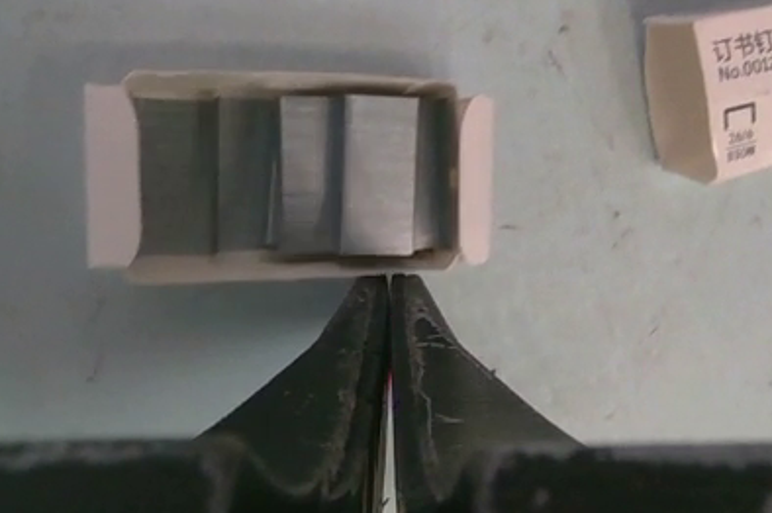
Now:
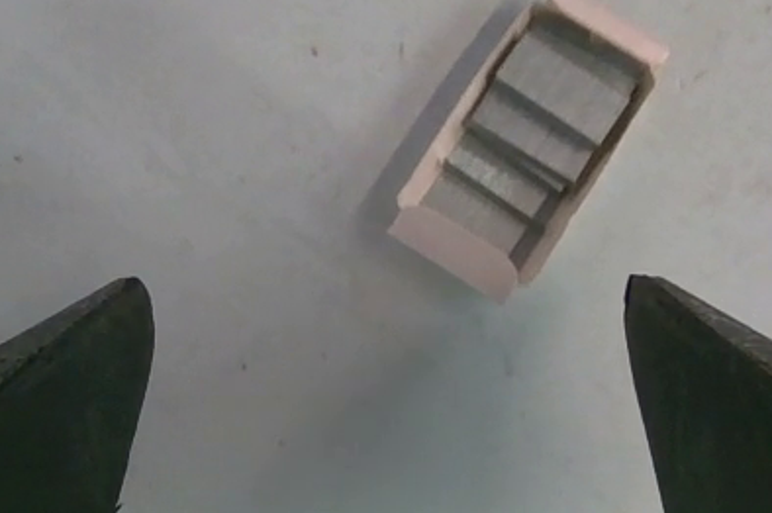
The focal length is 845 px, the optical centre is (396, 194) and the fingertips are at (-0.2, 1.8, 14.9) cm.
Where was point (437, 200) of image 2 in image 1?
[159, 125]
